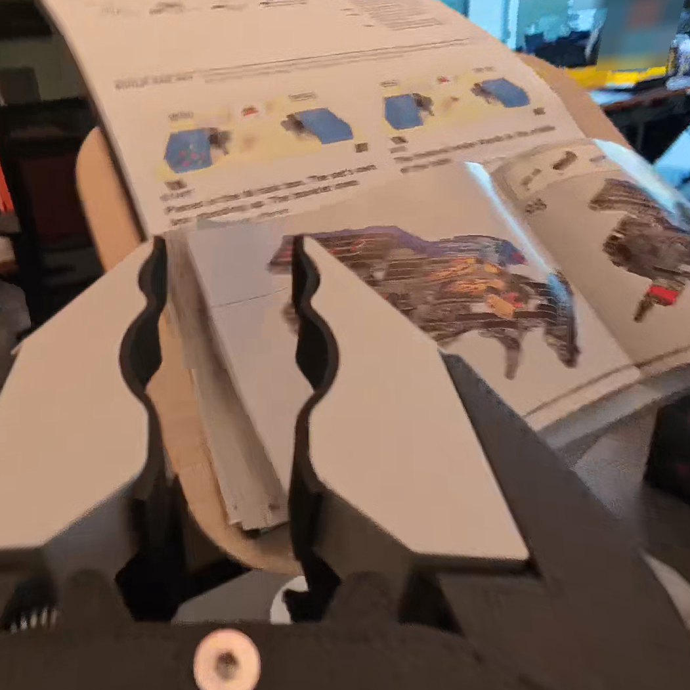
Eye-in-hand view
Operator: Work out how far the booklet near (419, 283) is from the camera's viewpoint. [cm]
Robot: 23.2 cm.
Operator: Work out how far the point at (455, 250) is from the camera's viewpoint. [cm]
Robot: 24.4 cm.
Operator: Work out how far the point at (675, 591) is from the camera's viewpoint. [cm]
Robot: 39.2 cm.
Operator: Work out how far the point at (36, 264) is from the camera's viewpoint. [cm]
Robot: 113.3 cm.
